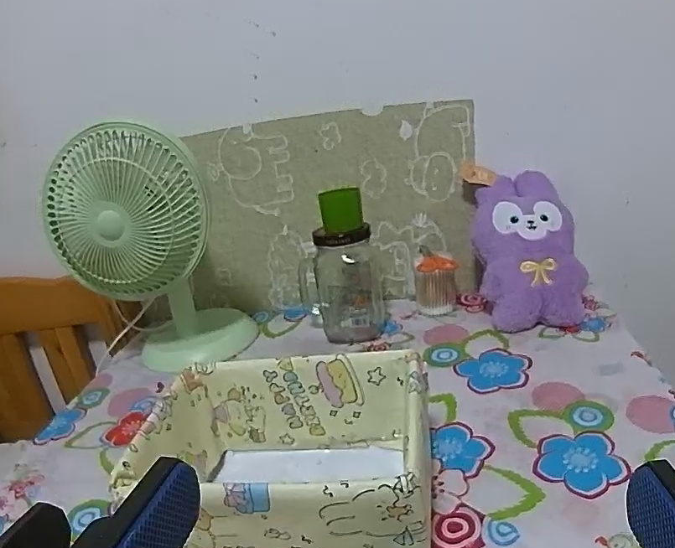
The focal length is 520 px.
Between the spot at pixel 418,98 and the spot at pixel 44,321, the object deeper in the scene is the spot at pixel 44,321.
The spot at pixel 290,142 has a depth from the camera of 72.5 cm.
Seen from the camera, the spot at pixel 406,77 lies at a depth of 67.2 cm.
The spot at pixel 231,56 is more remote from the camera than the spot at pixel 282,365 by 28.2 cm.
